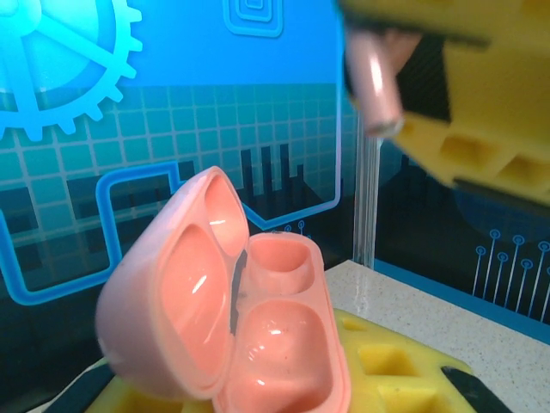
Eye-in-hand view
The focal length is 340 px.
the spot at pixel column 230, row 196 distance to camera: 9 centimetres
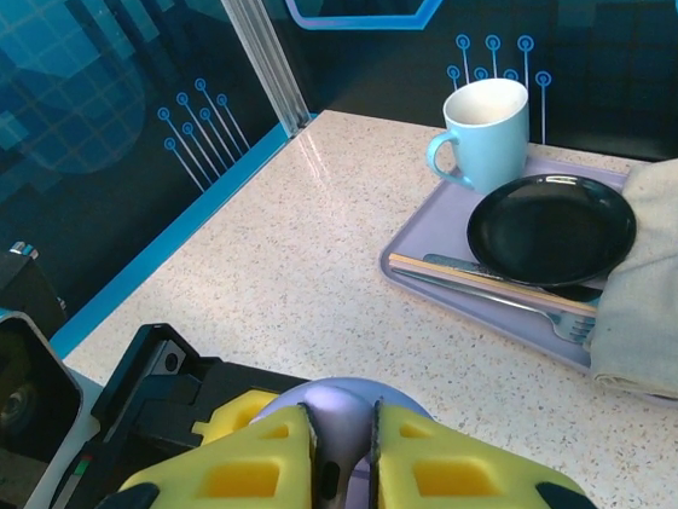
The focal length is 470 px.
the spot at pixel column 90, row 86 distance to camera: 59 centimetres
